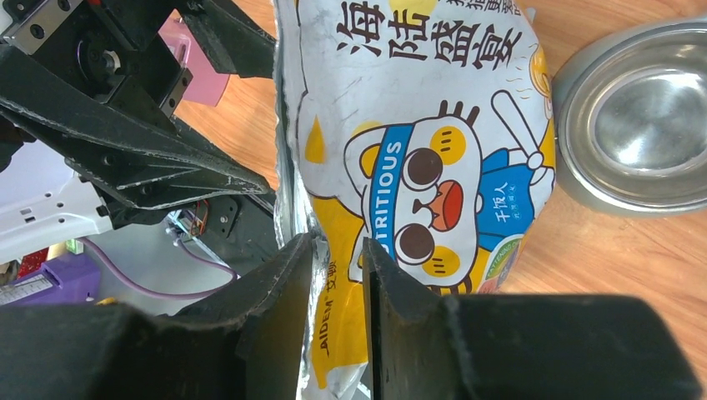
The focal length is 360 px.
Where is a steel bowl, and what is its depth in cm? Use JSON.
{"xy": [629, 92], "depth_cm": 29.2}
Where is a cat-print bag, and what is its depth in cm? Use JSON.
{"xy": [420, 131], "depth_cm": 21.0}
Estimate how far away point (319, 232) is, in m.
0.16
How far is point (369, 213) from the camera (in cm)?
20.8
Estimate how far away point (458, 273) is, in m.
0.22
